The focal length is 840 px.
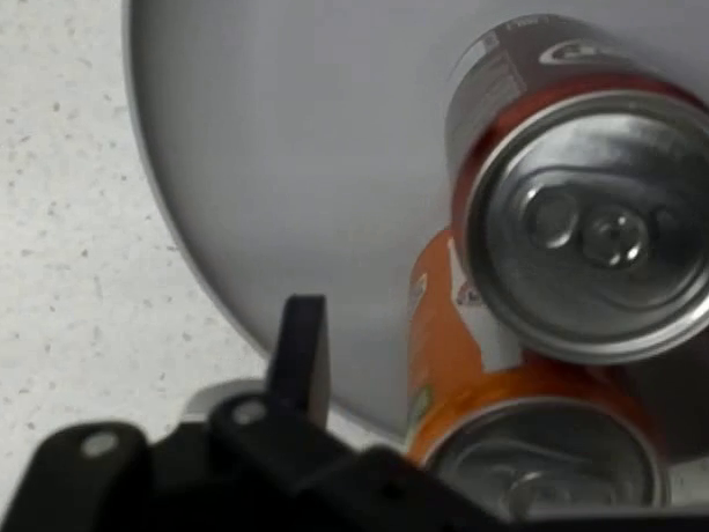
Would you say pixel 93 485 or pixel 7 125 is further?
pixel 7 125

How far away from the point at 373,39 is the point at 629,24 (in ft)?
0.245

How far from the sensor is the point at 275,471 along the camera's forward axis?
103mm

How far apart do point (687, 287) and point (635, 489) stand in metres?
0.050

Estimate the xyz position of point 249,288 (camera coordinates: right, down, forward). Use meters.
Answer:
(-0.033, 0.007, 0.268)

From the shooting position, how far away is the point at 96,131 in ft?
0.863

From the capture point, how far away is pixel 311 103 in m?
0.252

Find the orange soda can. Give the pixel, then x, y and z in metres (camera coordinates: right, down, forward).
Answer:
[533,435], at (0.037, 0.035, 0.176)

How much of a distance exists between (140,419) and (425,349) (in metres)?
0.138

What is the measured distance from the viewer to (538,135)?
0.149 metres

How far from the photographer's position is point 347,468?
9.6cm

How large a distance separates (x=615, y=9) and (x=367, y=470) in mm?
187

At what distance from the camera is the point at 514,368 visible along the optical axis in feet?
0.583

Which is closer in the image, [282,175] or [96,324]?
[282,175]

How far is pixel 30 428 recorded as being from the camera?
307 mm

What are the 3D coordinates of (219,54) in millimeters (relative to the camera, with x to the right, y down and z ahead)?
(-39, -62, 246)

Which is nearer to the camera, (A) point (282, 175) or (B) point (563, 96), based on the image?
(B) point (563, 96)

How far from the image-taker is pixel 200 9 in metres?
0.239
